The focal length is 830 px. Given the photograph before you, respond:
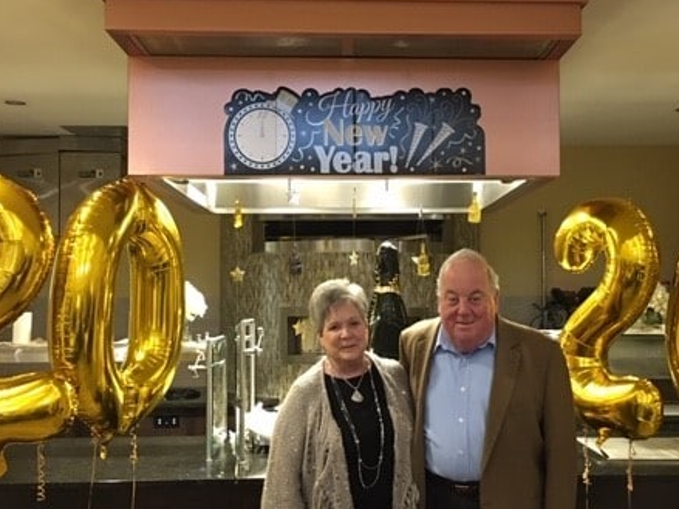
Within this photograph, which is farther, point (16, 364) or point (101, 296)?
point (16, 364)

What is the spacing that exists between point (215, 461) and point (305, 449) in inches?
34.0

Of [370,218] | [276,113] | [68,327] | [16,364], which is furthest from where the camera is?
[370,218]

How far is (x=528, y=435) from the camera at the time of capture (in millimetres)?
1881

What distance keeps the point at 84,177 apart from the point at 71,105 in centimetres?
81

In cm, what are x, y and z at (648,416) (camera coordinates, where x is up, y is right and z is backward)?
(-41, 78, -206)

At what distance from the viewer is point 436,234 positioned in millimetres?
4906

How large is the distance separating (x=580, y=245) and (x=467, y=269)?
503mm

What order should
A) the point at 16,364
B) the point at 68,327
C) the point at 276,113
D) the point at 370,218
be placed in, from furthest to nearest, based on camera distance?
the point at 370,218 → the point at 16,364 → the point at 276,113 → the point at 68,327

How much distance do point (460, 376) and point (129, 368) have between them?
32.1 inches

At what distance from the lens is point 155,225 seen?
2.10m

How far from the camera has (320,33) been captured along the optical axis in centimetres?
241

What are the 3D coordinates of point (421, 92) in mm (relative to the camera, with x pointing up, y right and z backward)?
(506, 256, -2594)

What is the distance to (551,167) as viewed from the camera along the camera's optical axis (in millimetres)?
2596

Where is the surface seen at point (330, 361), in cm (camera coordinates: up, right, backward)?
(-24, -2, -191)

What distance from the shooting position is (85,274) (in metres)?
1.88

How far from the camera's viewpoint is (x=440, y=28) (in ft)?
7.89

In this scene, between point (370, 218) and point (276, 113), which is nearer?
point (276, 113)

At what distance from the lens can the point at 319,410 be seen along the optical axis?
73.7 inches

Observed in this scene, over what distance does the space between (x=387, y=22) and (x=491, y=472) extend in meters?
1.30

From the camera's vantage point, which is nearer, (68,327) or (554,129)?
(68,327)

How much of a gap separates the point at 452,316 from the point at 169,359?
2.44ft

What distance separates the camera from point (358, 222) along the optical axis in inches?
184
